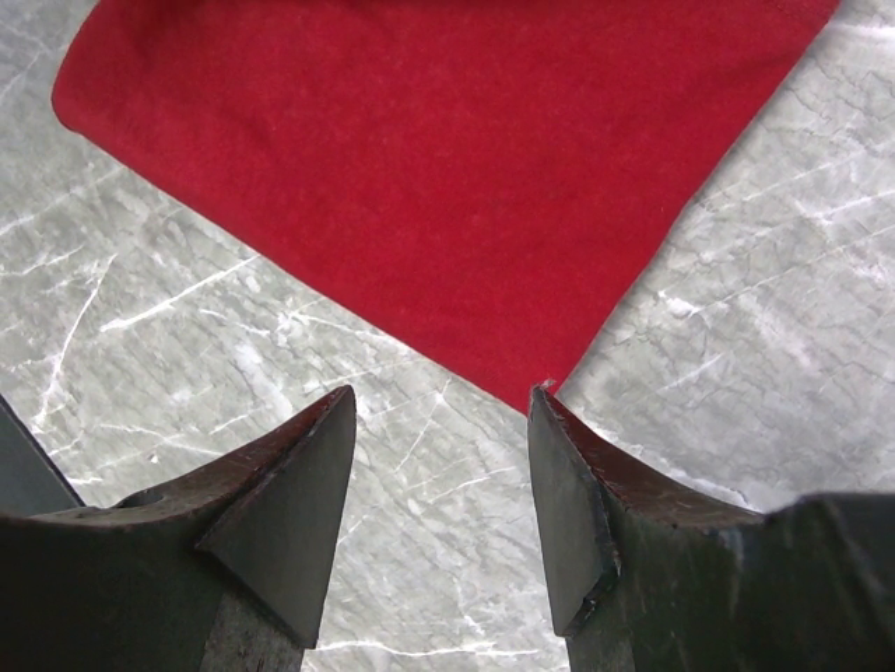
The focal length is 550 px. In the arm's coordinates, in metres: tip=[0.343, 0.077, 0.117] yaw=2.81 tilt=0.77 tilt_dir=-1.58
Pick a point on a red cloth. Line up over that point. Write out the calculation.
Red cloth: at (470, 168)
Where the gripper would land: (514, 343)
Error right in the picture ~ -0.020 m
Error up in the picture ~ 0.073 m
Picture right, in the arm's axes = (cos(yaw), sin(yaw)) = (cos(2.81), sin(2.81)) = (-0.946, 0.326)
Picture up, in the arm's axes = (-sin(yaw), cos(yaw)) = (-0.326, -0.946)
Move = error right * picture right + error up * picture up = -0.020 * (-0.946, 0.326) + 0.073 * (-0.326, -0.946) = (-0.005, -0.076) m
New position = tip + move = (0.343, 0.077) + (-0.005, -0.076) = (0.338, 0.001) m
Length of the move = sqrt((-0.005)**2 + (-0.076)**2) = 0.076 m
Lined up to begin with (within 0.02 m)? 0.076 >= 0.02, so no
